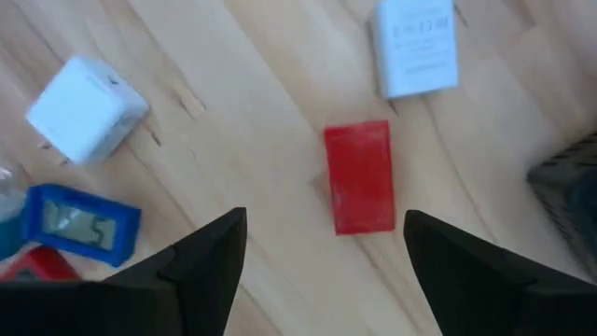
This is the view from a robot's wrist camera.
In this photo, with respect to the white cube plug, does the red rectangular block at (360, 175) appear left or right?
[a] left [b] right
b

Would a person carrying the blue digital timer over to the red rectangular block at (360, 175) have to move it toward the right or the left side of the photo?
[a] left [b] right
b

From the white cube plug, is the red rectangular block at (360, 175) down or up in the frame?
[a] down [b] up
a

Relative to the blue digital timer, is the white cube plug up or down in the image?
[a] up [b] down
a

